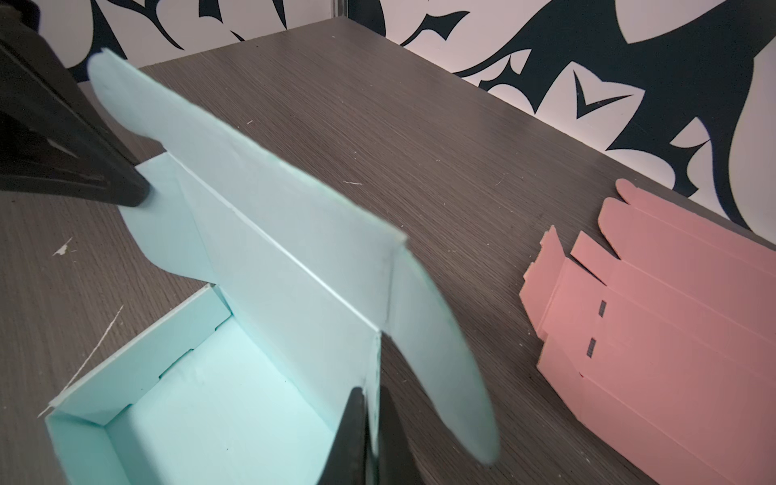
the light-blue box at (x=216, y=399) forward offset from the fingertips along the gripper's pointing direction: 6.7 cm
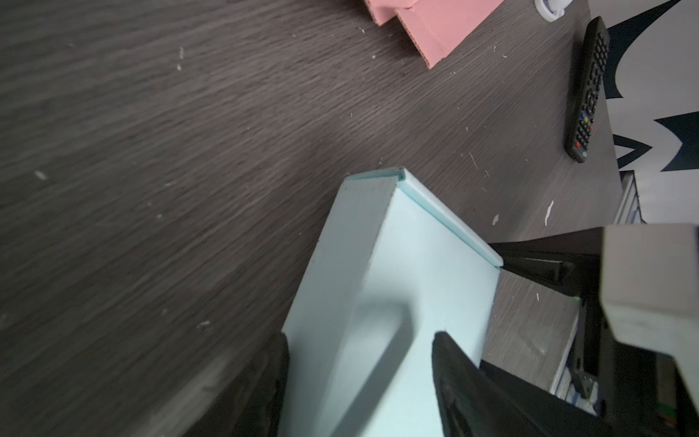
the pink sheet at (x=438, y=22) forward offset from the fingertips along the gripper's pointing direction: 14.8 cm
